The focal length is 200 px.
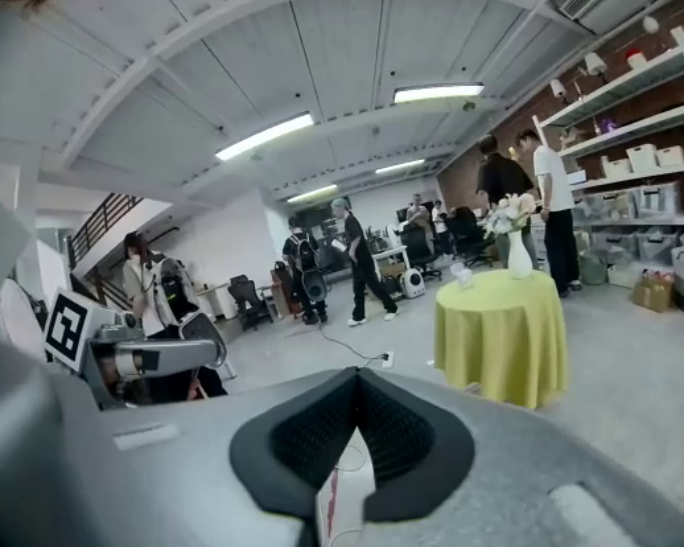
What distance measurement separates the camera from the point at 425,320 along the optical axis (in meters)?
2.019

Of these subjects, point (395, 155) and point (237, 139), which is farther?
point (395, 155)

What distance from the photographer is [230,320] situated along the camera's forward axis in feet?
12.875

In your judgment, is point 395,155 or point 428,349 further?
point 395,155

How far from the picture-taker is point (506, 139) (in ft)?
8.410

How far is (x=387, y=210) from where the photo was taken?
16.365 ft

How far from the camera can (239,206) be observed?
13.260 ft

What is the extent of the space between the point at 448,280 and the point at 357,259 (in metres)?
1.748

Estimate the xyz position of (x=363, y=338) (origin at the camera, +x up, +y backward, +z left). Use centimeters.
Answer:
(-70.1, -206.2, -22.8)

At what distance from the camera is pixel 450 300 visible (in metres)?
0.737

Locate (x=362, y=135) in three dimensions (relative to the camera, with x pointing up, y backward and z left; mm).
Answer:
(2512, -3189, -338)

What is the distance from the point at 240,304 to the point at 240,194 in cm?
235.7

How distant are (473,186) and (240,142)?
4914 millimetres

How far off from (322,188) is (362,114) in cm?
199.0

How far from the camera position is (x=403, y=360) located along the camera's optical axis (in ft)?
4.866

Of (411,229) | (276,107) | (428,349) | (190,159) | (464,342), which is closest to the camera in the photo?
(464,342)

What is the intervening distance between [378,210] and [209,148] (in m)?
3.934

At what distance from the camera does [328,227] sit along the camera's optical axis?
507.3cm

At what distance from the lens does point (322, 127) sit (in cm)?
256.9

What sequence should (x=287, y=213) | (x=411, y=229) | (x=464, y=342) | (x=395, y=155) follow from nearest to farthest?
(x=464, y=342) → (x=411, y=229) → (x=395, y=155) → (x=287, y=213)

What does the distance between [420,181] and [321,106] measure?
11.985 feet

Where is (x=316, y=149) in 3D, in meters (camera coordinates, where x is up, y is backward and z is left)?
(2.276, -3.345, 0.502)

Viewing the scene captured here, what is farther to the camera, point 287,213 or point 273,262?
point 287,213
